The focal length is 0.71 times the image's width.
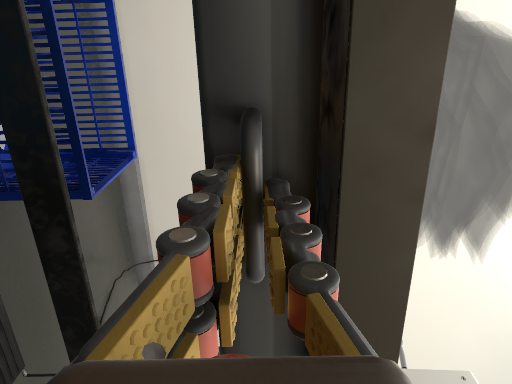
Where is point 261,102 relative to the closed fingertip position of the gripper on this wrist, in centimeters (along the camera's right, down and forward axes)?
(0.4, -5.3, 1.1)

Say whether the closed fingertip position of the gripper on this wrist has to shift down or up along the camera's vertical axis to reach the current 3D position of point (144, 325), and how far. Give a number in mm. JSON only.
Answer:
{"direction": "down", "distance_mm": 18}

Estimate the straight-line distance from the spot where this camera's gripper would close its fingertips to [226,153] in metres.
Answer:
0.038

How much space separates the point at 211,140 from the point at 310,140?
5.0 centimetres

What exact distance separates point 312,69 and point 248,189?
6.5 centimetres

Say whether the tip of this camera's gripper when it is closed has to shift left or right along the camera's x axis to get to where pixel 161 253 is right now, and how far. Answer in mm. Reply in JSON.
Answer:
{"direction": "left", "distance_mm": 24}

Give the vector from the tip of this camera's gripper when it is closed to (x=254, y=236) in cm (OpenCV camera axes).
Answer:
(0.1, 1.2, 0.4)

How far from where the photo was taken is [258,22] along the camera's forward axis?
0.167 m

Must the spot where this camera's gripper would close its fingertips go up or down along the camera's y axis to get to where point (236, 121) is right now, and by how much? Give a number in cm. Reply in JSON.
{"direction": "up", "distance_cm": 4.4}

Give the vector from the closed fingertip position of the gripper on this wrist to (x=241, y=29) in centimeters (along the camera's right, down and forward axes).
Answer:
(-0.5, -8.3, -0.1)

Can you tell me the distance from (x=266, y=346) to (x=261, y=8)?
197mm

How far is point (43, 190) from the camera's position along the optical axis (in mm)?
580

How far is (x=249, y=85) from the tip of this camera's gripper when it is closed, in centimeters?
6.1

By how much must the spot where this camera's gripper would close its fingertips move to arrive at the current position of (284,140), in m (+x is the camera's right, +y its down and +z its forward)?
(0.016, -0.035, 0.018)

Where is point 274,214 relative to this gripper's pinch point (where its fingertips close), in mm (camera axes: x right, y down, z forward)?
(9, 0, -24)

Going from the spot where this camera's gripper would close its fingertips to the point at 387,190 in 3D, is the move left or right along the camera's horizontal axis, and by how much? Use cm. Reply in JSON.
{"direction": "right", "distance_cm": 6.2}

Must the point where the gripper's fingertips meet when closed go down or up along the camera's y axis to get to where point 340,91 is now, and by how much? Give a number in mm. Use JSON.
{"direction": "up", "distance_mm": 54}

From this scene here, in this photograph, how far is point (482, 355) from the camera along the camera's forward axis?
2171 millimetres

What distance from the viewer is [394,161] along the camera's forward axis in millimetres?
163

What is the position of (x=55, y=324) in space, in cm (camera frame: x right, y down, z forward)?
(-65.4, 43.2, 119.8)
